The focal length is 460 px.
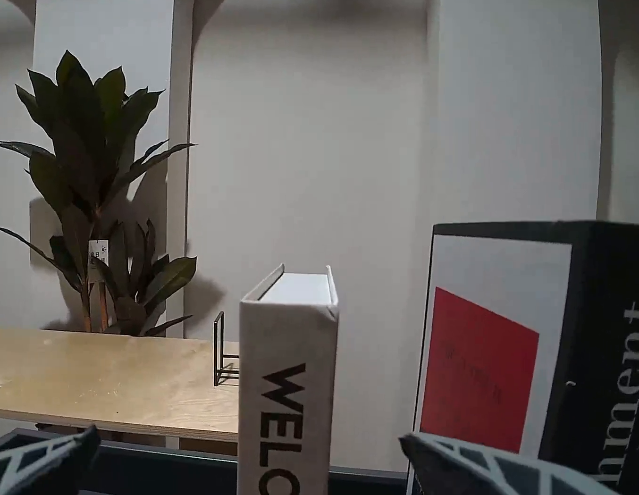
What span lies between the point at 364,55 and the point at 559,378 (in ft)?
5.325

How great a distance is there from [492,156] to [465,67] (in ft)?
0.914

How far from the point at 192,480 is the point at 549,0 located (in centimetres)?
164.1

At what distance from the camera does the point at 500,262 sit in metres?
0.201

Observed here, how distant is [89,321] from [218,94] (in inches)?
35.16

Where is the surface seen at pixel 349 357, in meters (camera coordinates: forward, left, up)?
(1.628, -0.119, -0.388)

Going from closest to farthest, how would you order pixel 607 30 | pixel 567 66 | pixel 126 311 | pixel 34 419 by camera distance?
pixel 34 419
pixel 126 311
pixel 567 66
pixel 607 30

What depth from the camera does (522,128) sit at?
1.419 meters

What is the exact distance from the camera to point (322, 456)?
0.138 metres

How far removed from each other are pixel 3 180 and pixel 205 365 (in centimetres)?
123.0

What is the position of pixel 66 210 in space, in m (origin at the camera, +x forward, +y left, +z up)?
(1.144, 0.660, 0.112)

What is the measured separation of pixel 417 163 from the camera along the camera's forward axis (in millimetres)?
1610

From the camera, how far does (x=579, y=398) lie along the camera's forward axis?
13.9 cm

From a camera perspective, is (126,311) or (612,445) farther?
(126,311)

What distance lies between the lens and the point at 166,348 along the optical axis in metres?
1.191

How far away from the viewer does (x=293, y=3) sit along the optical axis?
1.611 metres

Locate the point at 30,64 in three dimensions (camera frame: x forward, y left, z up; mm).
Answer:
(1615, 1077, 723)

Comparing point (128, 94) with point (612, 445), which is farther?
point (128, 94)

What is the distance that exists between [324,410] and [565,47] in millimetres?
1622

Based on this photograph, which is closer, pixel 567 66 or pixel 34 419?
pixel 34 419

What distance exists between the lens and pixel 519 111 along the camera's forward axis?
55.84 inches

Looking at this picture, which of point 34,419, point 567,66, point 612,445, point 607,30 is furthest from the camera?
point 607,30

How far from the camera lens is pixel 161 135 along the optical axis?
1434mm
